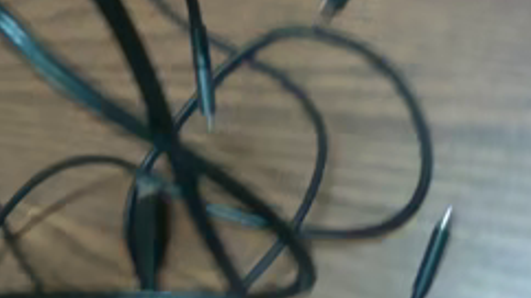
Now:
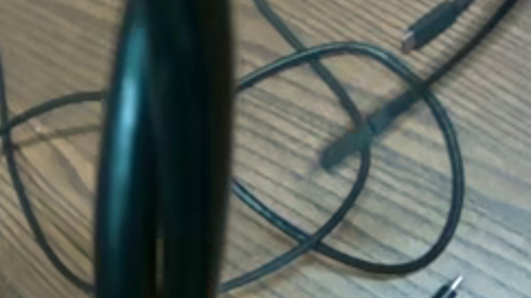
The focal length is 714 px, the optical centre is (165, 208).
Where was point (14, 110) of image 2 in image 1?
[2, 202]
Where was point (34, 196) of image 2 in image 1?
[44, 274]
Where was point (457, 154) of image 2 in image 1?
[409, 96]
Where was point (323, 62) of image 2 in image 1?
[257, 57]
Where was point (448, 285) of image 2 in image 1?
[439, 225]
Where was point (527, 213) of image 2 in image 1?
[495, 127]
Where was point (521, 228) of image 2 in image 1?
[493, 144]
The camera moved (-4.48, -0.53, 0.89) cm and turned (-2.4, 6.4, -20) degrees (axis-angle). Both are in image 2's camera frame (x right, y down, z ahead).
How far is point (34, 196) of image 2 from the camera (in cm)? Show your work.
Match in image 1: (44, 274)
Lens distortion: small
Without the rotation = (44, 274) rotated by (2.4, -6.4, 20) degrees = (-49, 185)
Shift in x = -49 − 34 = -83 px
Pixels from centre = -49 − 165 = -214 px
Depth = (focal length × move right − pixels from centre × move ahead) ÷ shift = (714 × (-4.48) − (-214) × 0.89) ÷ (-83) = (-3198.72 − (-190.46)) ÷ (-83) = -3008.26 ÷ (-83) = 36.2 cm
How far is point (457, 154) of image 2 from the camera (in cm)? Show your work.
Match in image 1: (409, 96)
Lens distortion: small
Without the rotation = (409, 96) rotated by (2.4, -6.4, 20) degrees = (353, 144)
Shift in x = 353 − 457 = -104 px
Pixels from centre = 353 − 165 = 188 px
Depth = (focal length × move right − pixels from centre × move ahead) ÷ shift = (714 × (-4.48) − 188 × 0.89) ÷ (-104) = (-3198.72 − 167.32) ÷ (-104) = -3366.04 ÷ (-104) = 32.4 cm
